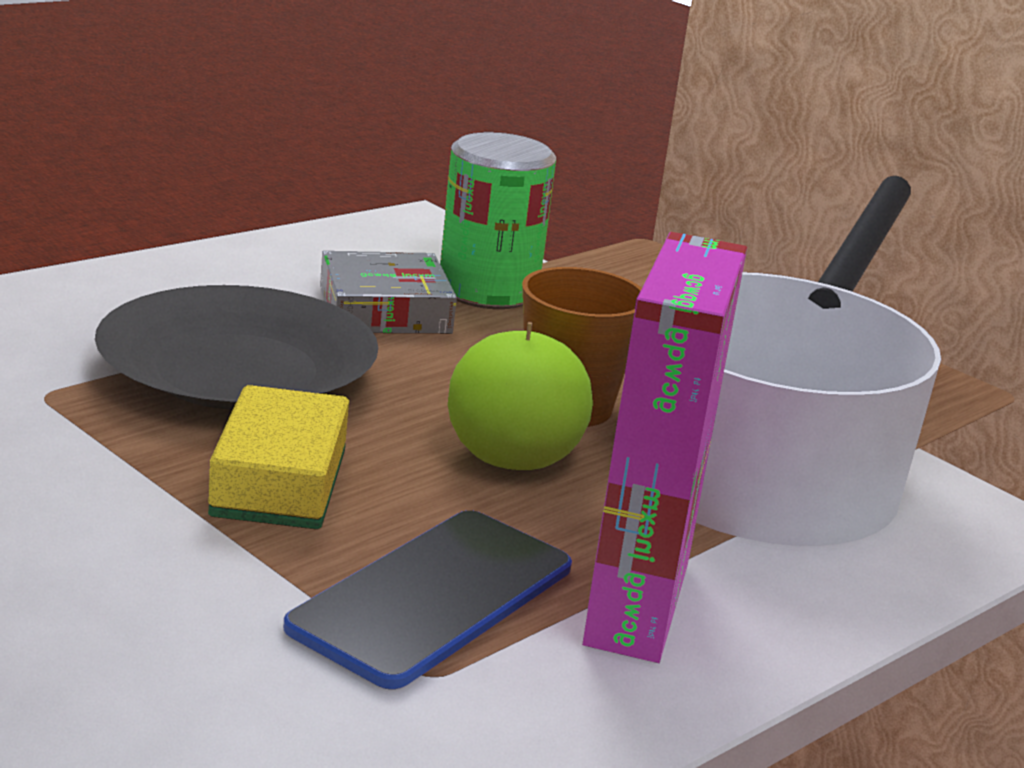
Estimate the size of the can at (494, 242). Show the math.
Real span ≈ 12.5 cm
Opposite edges: (488, 308), (505, 134)
Span in pixels = √((505 - 488)² + (308 - 134)²) = 175 px
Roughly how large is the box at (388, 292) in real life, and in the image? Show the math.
Real span ≈ 9.3 cm
Opposite edges: (322, 291), (454, 293)
Span in pixels = √((454 - 322)² + (293 - 291)²) = 132 px
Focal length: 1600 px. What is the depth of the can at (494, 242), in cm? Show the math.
Distance from the camera = focal length · real span / span in pixels = 1600 · 12.5 / 175 = 114.3 cm
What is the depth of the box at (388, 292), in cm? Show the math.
Distance from the camera = focal length · real span / span in pixels = 1600 · 9.3 / 132 = 112.7 cm
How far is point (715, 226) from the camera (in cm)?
151.3
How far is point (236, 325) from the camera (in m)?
1.047
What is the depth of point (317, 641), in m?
0.739
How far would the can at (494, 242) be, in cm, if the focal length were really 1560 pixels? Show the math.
Distance from the camera = focal length · real span / span in pixels = 1560 · 12.5 / 175 = 111.4 cm
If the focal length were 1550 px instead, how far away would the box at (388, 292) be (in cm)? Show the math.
Distance from the camera = focal length · real span / span in pixels = 1550 · 9.3 / 132 = 109.2 cm
